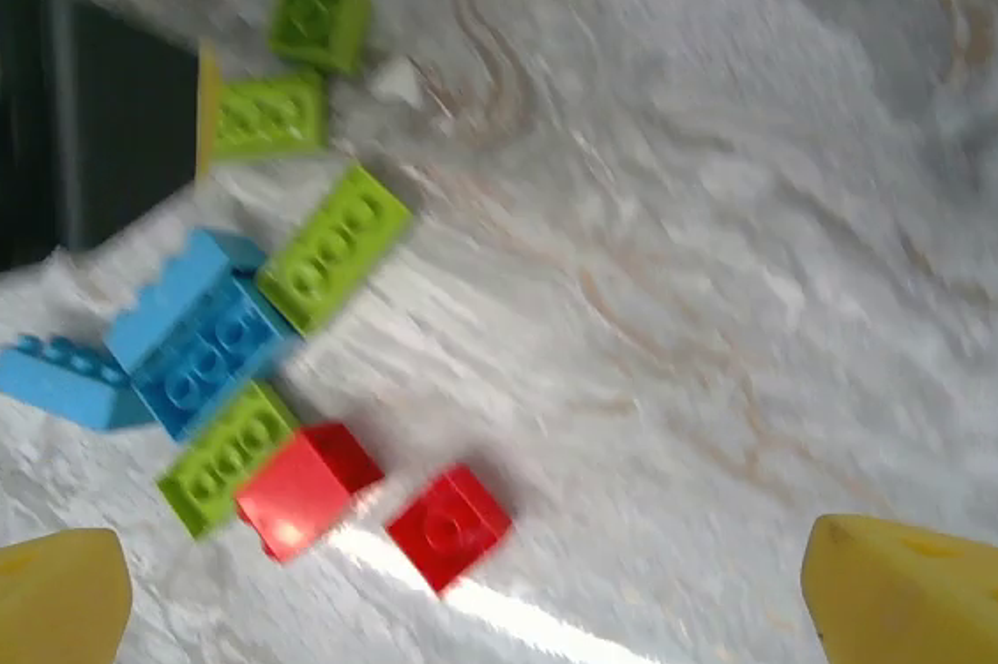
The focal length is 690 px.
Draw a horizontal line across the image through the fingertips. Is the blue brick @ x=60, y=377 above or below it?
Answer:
above
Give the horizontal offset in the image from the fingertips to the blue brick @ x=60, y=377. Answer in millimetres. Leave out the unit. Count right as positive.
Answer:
-161
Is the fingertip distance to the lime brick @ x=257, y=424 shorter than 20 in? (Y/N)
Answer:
Y
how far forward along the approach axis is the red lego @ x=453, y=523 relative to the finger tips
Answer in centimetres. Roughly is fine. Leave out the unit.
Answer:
11
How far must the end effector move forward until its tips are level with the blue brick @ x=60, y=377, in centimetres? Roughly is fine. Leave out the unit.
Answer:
17
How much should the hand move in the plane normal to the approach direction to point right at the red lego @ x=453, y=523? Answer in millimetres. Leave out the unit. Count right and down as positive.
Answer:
[-2, 101]
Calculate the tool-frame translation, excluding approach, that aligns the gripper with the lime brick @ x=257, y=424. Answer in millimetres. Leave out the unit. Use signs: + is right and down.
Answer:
[-81, 93]
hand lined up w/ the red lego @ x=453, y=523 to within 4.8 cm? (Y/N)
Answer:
N
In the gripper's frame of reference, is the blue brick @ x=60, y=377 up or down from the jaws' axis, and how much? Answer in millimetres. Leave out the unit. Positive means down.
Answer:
76
